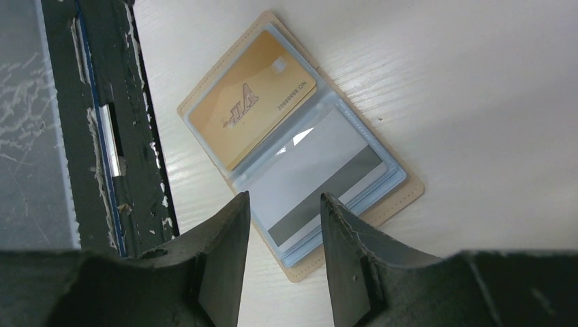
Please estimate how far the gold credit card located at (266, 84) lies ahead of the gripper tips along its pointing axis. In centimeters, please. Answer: approximately 8.4 cm
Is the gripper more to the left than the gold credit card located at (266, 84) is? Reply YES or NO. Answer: NO
